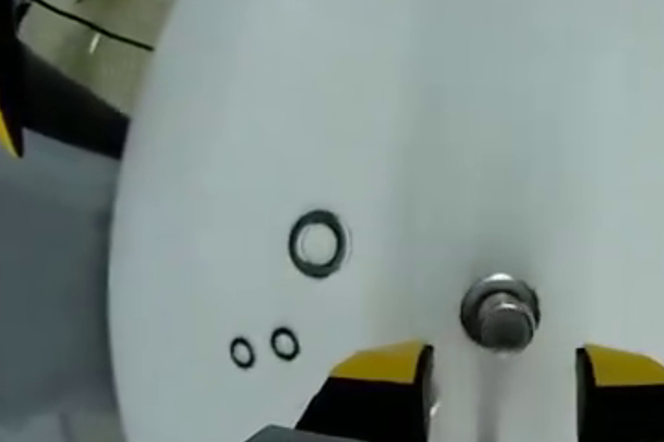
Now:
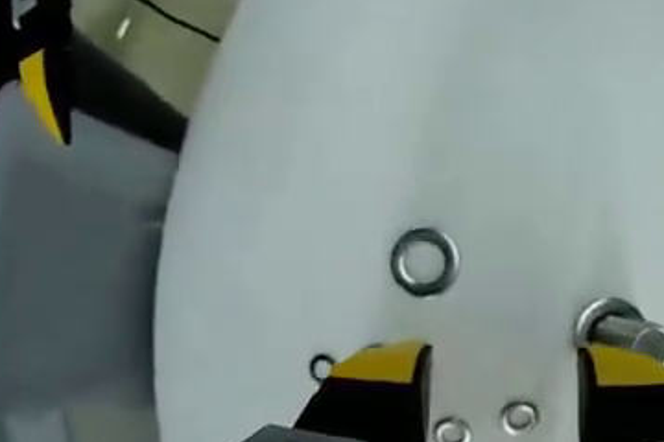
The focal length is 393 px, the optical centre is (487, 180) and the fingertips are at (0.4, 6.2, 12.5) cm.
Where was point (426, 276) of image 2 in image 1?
[333, 260]
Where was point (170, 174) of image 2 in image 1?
[113, 181]
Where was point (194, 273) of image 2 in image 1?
[139, 273]
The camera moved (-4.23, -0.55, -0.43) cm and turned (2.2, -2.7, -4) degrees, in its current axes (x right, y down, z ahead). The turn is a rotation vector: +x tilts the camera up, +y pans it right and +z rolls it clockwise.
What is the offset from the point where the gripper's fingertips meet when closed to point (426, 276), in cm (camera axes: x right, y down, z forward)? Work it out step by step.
In image 1: (333, 260)
Lens distortion: too large to triangulate
Depth ≈ 18.8 cm
Right of the camera = (x − centre x) × depth / focal length = (426 − 487) × 18.8 / 393 = -2.9 cm
Down from the camera = (y − centre y) × depth / focal length = (276 − 180) × 18.8 / 393 = 4.6 cm
From the fingertips = (right, down, depth) − fingertips = (-2.9, 4.6, 18.8) − (0.4, 6.2, 12.5) = (-3.3, -1.6, 6.3) cm
Is that point where the fingertips would close? no
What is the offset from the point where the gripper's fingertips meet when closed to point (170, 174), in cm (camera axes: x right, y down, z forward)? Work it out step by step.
In image 1: (113, 181)
Lens distortion: too large to triangulate
Depth ≈ 21.1 cm
Right of the camera ≈ -22.3 cm
Down from the camera ≈ -0.5 cm
From the fingertips = (right, down, depth) − fingertips = (-22.3, -0.5, 21.1) − (0.4, 6.2, 12.5) = (-22.7, -6.7, 8.6) cm
Is that point where the fingertips would close? no
